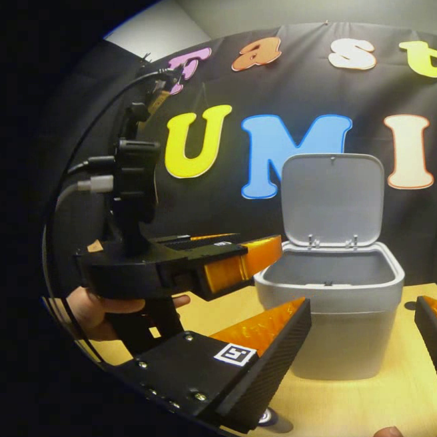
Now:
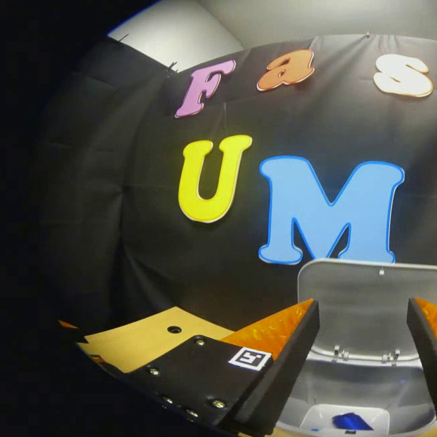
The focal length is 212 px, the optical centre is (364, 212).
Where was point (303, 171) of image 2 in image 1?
[275, 124]
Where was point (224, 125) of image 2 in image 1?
[204, 100]
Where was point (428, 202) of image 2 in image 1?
[373, 142]
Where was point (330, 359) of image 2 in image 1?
[306, 248]
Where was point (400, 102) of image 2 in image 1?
[349, 74]
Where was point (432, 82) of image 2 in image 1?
[376, 58]
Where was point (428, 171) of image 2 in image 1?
[372, 121]
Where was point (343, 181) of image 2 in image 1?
[306, 130]
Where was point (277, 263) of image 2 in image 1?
[257, 198]
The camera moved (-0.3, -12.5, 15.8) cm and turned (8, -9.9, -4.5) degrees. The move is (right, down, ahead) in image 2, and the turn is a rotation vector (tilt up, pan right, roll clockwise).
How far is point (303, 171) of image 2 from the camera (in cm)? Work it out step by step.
Match in image 1: (275, 124)
Lens distortion: too large to triangulate
Depth by eye: about 50.0 cm
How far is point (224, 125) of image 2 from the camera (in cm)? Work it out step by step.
Match in image 1: (204, 100)
Lens distortion: too large to triangulate
Depth by eye: about 50.2 cm
